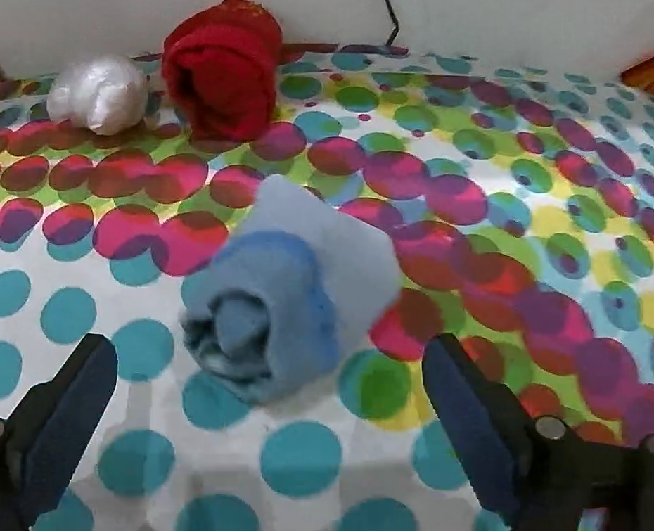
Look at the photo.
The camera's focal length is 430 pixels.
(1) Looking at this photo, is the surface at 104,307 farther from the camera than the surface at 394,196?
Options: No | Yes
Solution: No
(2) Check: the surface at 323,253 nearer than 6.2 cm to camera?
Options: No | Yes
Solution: No
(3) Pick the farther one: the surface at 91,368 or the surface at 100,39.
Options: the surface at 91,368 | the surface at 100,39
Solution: the surface at 100,39
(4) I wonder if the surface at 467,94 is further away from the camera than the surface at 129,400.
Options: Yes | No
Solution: Yes
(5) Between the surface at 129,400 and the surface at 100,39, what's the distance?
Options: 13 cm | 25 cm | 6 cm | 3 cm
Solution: 25 cm
